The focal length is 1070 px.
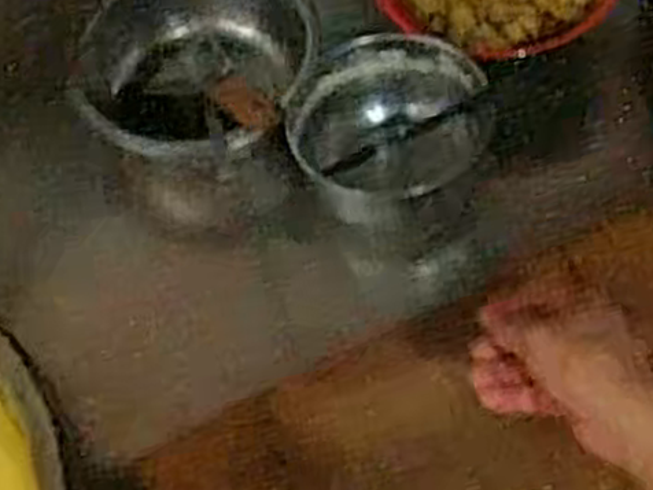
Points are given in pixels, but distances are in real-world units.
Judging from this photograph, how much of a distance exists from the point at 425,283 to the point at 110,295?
10.56 inches

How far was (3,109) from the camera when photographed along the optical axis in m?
0.903

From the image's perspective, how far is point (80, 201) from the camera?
913 mm

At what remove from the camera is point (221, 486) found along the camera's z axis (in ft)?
2.348

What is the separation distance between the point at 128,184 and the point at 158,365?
0.154m

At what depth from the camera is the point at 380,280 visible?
0.861 m

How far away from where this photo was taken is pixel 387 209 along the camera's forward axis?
2.833 ft

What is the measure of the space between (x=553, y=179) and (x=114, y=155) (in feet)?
1.201

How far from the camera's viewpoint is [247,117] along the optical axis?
34.39 inches

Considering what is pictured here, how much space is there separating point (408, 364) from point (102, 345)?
31.6 cm

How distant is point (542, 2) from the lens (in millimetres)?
909

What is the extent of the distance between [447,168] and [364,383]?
0.223 meters

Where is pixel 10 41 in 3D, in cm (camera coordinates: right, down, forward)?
(-26.5, -17.0, 89.2)

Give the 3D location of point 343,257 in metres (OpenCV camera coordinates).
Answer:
(0.014, 0.010, 0.864)

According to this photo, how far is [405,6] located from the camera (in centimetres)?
93.9

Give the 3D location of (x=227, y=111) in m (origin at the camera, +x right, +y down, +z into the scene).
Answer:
(-0.082, -0.110, 0.877)

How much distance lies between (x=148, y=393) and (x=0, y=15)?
33.7 cm

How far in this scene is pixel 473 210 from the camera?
0.851 meters
